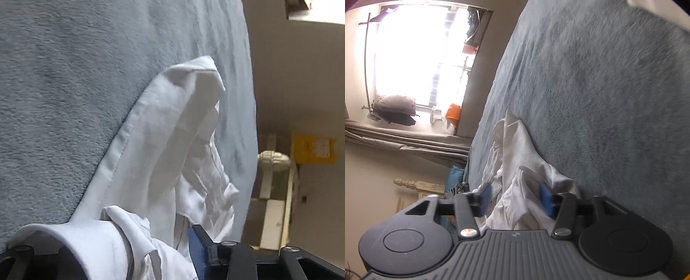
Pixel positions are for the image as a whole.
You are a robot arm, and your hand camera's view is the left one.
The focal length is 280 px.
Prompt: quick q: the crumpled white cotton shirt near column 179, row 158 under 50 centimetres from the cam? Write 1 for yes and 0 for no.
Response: 1

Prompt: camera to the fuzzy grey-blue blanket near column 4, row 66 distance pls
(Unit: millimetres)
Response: 89 millimetres

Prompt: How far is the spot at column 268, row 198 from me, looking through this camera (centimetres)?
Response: 142 centimetres

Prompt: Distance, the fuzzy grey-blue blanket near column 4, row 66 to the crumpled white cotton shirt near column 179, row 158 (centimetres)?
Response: 14 centimetres

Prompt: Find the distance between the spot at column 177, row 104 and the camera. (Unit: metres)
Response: 0.20 metres

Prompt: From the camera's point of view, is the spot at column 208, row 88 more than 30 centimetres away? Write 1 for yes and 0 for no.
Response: 0

